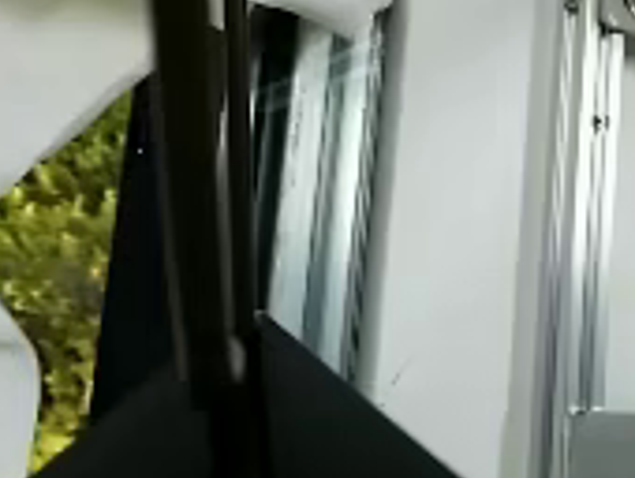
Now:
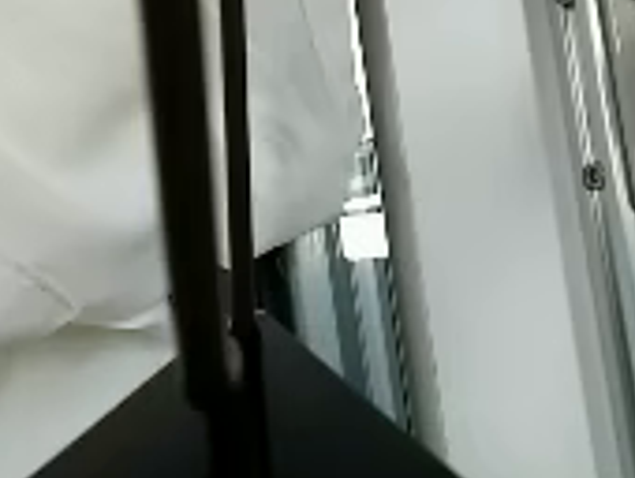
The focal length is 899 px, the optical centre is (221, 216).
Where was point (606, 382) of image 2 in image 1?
[550, 170]
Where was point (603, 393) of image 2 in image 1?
[544, 178]
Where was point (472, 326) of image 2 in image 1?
[443, 88]
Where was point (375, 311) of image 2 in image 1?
[364, 49]
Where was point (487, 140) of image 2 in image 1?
out of view
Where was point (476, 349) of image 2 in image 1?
[442, 107]
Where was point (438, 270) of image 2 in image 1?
[424, 35]
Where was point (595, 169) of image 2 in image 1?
out of view
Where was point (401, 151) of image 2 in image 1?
out of view
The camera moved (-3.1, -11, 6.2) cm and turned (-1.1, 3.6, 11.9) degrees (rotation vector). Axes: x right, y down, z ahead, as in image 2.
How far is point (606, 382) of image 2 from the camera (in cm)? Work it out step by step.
Same point in image 1: (550, 170)
Lens distortion: small
Corrected for the turn = (550, 170) rotated by (1.1, -3.6, -11.9) degrees = (470, 94)
Shift in y = 94 - 382 = -288 px
Pixels from centre = 94 - 216 = -122 px
Depth = (focal length * move down - pixels from centre * move ahead) / shift = (899 * (-11) - (-122) * 6.2) / (-288) = (-9889 - (-756.4)) / (-288) = -9132.6 / (-288) = 31.7 cm
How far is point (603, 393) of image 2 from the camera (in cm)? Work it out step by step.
Same point in image 1: (544, 178)
Lens distortion: small
Corrected for the turn = (544, 178) rotated by (1.1, -3.6, -11.9) degrees = (466, 103)
Shift in y = 103 - 393 = -290 px
Pixels from centre = 103 - 216 = -113 px
Depth = (focal length * move down - pixels from centre * move ahead) / shift = (899 * (-11) - (-113) * 6.2) / (-290) = (-9889 - (-700.6)) / (-290) = -9188.4 / (-290) = 31.7 cm
